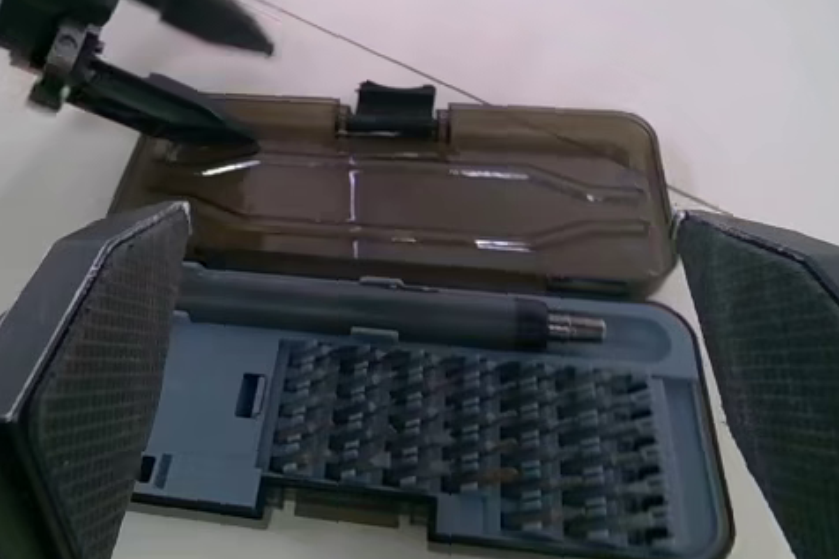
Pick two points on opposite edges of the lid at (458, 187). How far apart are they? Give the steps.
Real span ≈ 21.6 cm
Endpoints: (131, 161), (668, 204)
Span in the image = √((668 − 131)² + (204 − 161)²) = 539 px
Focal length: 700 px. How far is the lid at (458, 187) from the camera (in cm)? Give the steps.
Depth = focal length × real span / span in the image = 700 × 21.6 / 539 = 28.1 cm
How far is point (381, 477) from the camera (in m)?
0.197
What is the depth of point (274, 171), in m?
0.287
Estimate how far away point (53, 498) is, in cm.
6.2
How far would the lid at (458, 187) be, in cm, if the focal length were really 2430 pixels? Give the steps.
Depth = focal length × real span / span in the image = 2430 × 21.6 / 539 = 97.4 cm
